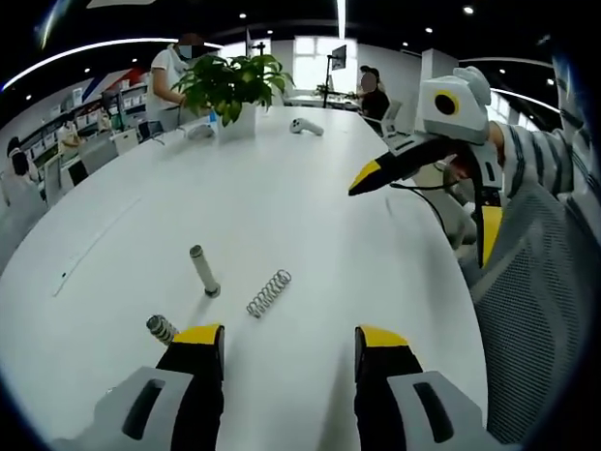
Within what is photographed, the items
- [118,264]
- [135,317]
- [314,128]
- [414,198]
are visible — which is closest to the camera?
[135,317]

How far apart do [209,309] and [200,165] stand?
0.389 m

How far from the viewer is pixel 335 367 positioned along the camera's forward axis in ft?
0.429

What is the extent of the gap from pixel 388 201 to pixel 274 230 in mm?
207

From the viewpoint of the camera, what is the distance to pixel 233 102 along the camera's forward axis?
0.529m

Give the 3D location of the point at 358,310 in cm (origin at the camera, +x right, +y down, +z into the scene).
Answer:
(5.4, 7.8, 17.3)

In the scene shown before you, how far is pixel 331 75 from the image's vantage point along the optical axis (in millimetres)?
2238

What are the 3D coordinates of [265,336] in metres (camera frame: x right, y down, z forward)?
(-0.028, 0.092, 0.150)

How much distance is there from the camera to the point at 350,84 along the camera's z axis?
4106 millimetres

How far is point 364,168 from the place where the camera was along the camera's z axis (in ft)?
0.716

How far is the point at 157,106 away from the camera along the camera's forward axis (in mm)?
935

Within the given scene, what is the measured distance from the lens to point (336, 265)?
0.216 metres

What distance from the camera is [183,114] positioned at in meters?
1.075

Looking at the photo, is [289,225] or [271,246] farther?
[289,225]

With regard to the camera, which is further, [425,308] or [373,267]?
[373,267]

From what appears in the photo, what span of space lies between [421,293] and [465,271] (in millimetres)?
105

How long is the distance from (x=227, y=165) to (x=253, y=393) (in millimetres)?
438

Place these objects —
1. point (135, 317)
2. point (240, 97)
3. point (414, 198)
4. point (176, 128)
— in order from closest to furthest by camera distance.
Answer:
point (135, 317) → point (414, 198) → point (240, 97) → point (176, 128)

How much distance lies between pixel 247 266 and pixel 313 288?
0.074 meters

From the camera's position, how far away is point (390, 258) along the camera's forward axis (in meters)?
0.226

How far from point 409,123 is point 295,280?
568.4cm

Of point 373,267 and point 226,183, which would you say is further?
point 226,183

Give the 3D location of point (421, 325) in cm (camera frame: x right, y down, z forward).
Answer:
(11.8, 9.5, 15.6)
